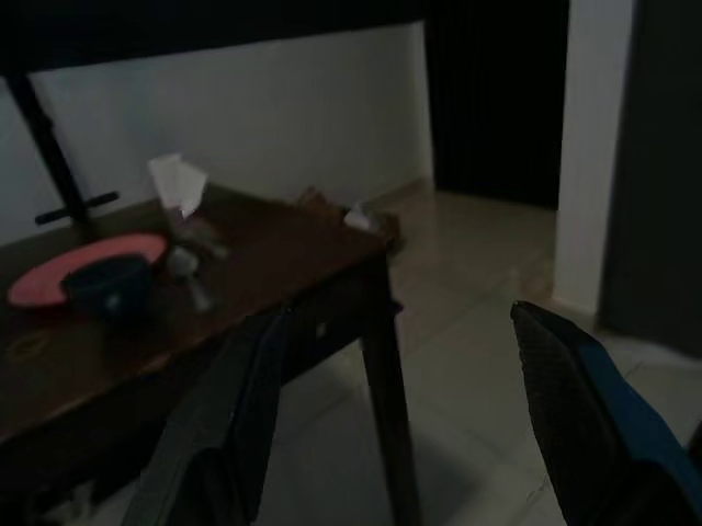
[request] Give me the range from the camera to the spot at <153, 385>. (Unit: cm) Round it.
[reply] Around 42 cm.
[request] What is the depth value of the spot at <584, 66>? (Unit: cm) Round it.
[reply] Approximately 111 cm.
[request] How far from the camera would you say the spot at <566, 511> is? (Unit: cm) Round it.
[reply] 8 cm or so.
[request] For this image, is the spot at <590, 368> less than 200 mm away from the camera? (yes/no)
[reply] yes
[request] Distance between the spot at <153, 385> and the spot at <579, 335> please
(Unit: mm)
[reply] I'd say 418 mm.
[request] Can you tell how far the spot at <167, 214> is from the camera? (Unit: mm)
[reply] About 888 mm.
